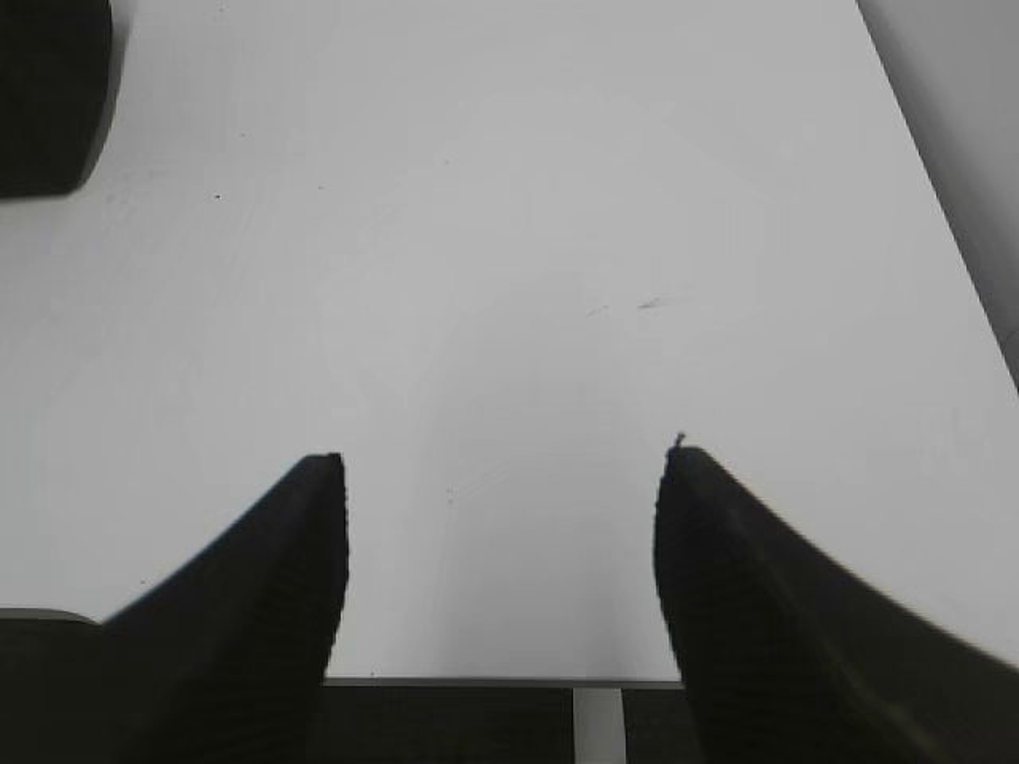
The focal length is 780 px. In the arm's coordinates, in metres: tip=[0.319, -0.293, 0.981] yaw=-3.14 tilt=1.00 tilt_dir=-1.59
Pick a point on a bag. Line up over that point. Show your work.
Bag: pixel (48, 88)
Spot straight below the gripper: (477, 721)
Error right in the image ≈ -0.215 m
Error up in the image ≈ 0.281 m
Image right, in the arm's axes = (cos(yaw), sin(yaw)) = (cos(-3.14), sin(-3.14)) = (-1.000, -0.002)
Image up, in the arm's axes = (-sin(yaw), cos(yaw)) = (0.002, -1.000)
Move = error right × image right + error up × image up = -0.215 × (-1.000, -0.002) + 0.281 × (0.002, -1.000) = (0.216, -0.281) m
Goal = tip + move = (0.319, -0.293) + (0.216, -0.281) = (0.535, -0.574) m
Length of the move = √(0.216² + (-0.281)²) = 0.354 m
Already lined up (within 0.02 m)? 0.354 ≥ 0.02, so no
